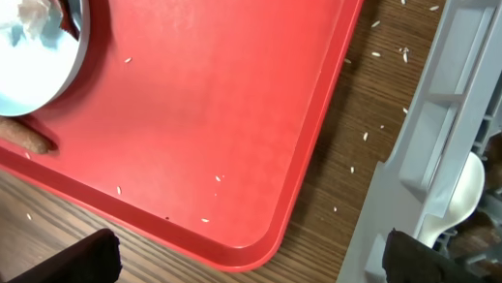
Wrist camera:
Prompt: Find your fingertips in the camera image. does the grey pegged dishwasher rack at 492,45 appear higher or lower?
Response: higher

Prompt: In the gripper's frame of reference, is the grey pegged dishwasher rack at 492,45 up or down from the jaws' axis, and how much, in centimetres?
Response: 5.0 centimetres up

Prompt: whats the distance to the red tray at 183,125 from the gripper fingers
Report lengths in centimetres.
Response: 19.6 centimetres

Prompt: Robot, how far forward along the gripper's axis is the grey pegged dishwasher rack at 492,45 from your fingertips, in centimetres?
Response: 6.1 centimetres

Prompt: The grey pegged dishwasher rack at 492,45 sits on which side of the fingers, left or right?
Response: right

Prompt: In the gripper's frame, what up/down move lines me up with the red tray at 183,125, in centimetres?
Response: 4.0 centimetres down

